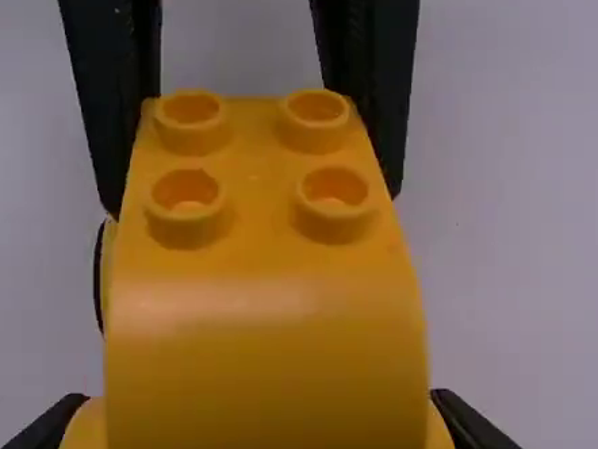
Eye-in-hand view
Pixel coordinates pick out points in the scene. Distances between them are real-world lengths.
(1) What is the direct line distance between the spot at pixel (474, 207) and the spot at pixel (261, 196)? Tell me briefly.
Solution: Estimated: 4.0 inches.
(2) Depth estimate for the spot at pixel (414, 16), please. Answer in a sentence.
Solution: The spot at pixel (414, 16) sits about 3.1 inches away.
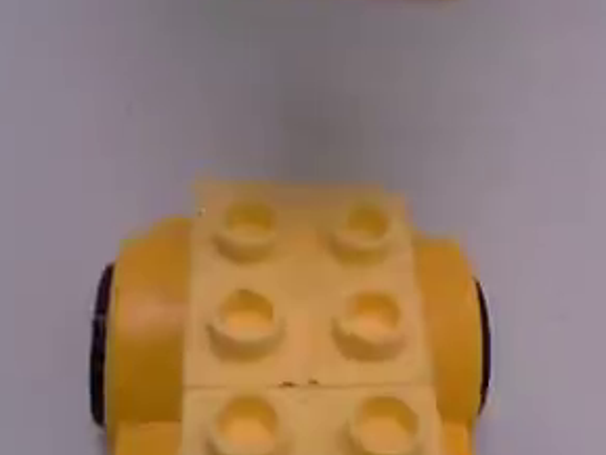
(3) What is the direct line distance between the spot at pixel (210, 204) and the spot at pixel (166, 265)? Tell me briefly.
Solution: Estimated: 0.4 inches.
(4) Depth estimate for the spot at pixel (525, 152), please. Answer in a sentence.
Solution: The spot at pixel (525, 152) sits about 8.0 inches away.
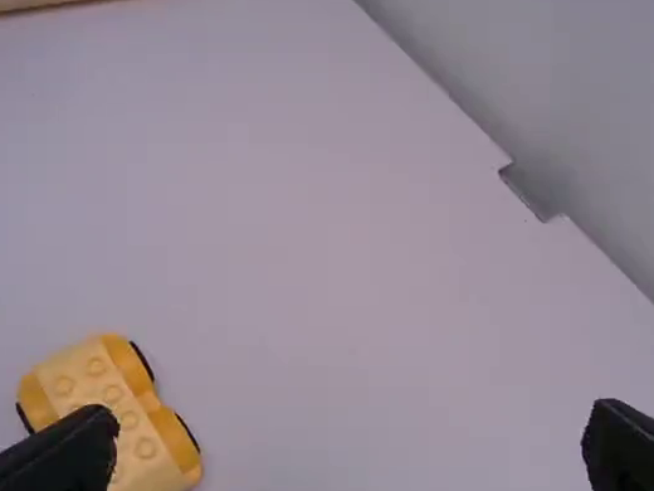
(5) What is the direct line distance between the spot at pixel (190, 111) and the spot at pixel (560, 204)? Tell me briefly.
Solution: Estimated: 13.5 inches.
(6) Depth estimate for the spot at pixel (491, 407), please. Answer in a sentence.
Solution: The spot at pixel (491, 407) sits about 12.8 inches away.
